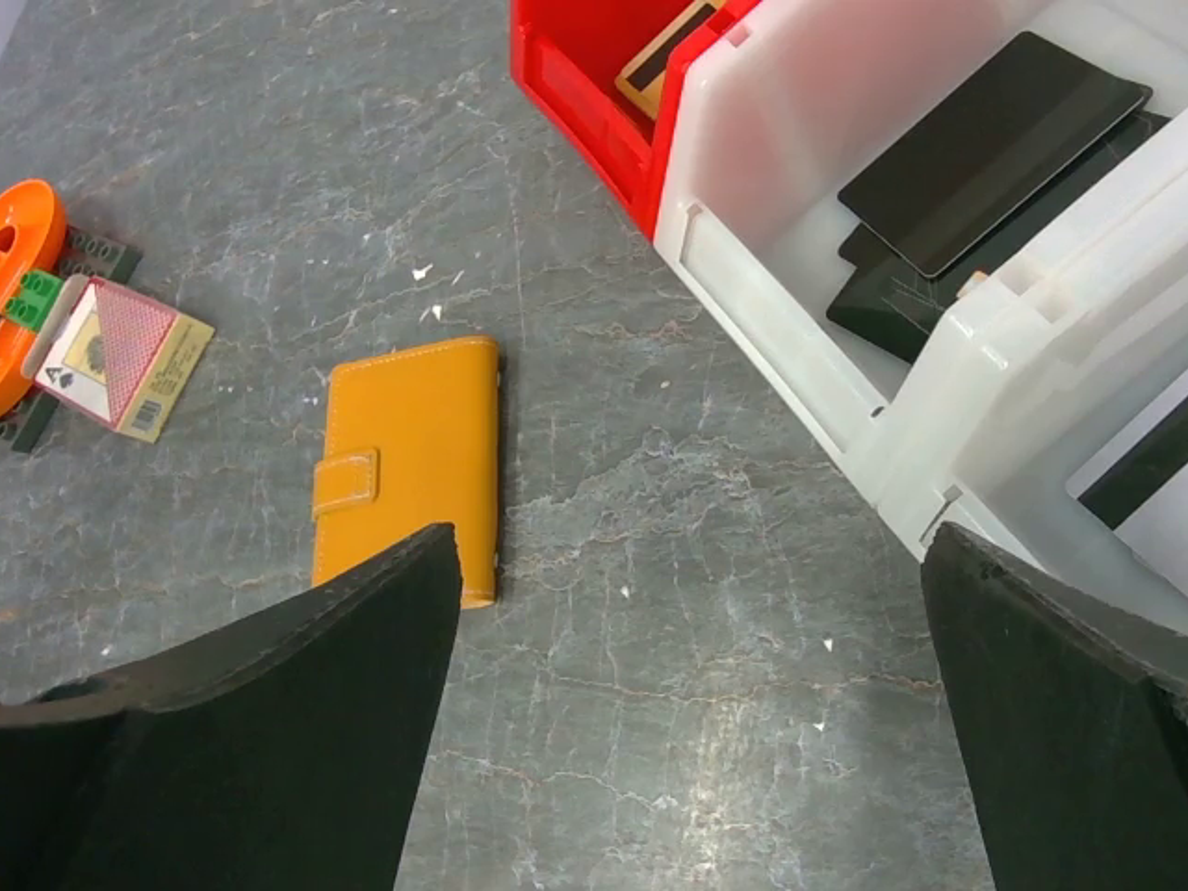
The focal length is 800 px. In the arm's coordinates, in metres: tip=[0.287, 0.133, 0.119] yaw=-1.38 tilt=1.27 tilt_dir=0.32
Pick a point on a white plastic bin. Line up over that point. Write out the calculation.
White plastic bin: at (832, 69)
Going straight down, the gripper lands at: (830, 618)
Error right in the image ≈ 0.022 m
Error up in the image ≈ 0.159 m
Image right, in the arm's axes = (cos(yaw), sin(yaw)) = (cos(-1.38), sin(-1.38)) = (0.190, -0.982)
Image up, in the arm's axes = (-sin(yaw), cos(yaw)) = (0.982, 0.190)
Move = error right × image right + error up × image up = 0.022 × (0.190, -0.982) + 0.159 × (0.982, 0.190) = (0.160, 0.009) m
New position = tip + move = (0.287, 0.133) + (0.160, 0.009) = (0.447, 0.142) m
Length of the move = √(0.160² + 0.009²) = 0.160 m
Lined up before moving (within 0.02 m)? 0.160 ≥ 0.02, so no
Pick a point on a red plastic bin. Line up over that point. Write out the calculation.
Red plastic bin: at (580, 97)
Going straight down, the gripper lands at: (830, 618)
Error right in the image ≈ -0.073 m
Error up in the image ≈ 0.187 m
Image right, in the arm's axes = (cos(yaw), sin(yaw)) = (cos(-1.38), sin(-1.38)) = (0.190, -0.982)
Image up, in the arm's axes = (-sin(yaw), cos(yaw)) = (0.982, 0.190)
Move = error right × image right + error up × image up = -0.073 × (0.190, -0.982) + 0.187 × (0.982, 0.190) = (0.170, 0.107) m
New position = tip + move = (0.287, 0.133) + (0.170, 0.107) = (0.457, 0.240) m
Length of the move = √(0.170² + 0.107²) = 0.201 m
Lined up before moving (within 0.02 m)? 0.201 ≥ 0.02, so no
